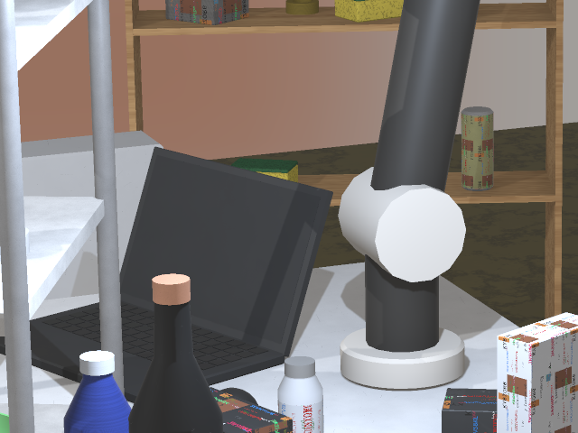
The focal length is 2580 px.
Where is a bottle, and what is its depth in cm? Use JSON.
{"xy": [302, 395], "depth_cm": 249.2}
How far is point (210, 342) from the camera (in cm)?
283.7
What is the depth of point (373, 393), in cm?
269.8
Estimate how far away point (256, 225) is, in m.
2.864
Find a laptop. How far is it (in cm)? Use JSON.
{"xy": [226, 260], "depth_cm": 288.8}
